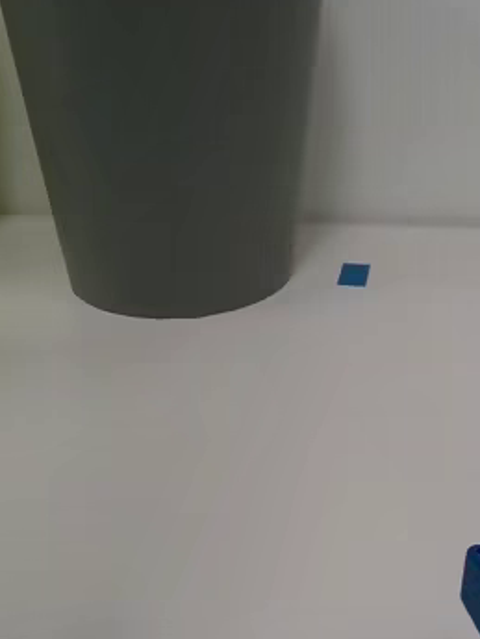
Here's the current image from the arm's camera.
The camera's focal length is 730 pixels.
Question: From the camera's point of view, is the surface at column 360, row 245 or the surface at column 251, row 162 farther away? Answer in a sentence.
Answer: Comparing the surface at column 251, row 162 with the surface at column 360, row 245, the object at greater depth is the surface at column 360, row 245.

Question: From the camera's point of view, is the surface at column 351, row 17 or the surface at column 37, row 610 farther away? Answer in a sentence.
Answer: Comparing the surface at column 37, row 610 with the surface at column 351, row 17, the object at greater depth is the surface at column 351, row 17.

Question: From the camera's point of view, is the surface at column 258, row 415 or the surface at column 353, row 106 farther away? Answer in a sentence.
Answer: Comparing the surface at column 353, row 106 with the surface at column 258, row 415, the object at greater depth is the surface at column 353, row 106.

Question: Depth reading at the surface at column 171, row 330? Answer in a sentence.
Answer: The photo places the surface at column 171, row 330 at a depth of 44.2 centimetres.

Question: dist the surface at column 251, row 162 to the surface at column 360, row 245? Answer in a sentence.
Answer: The actual distance between the surface at column 251, row 162 and the surface at column 360, row 245 is close to 16.6 centimetres.

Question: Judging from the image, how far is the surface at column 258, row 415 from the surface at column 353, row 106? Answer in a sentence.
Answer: The segment joining the surface at column 258, row 415 and the surface at column 353, row 106 has a length of 30.1 centimetres.

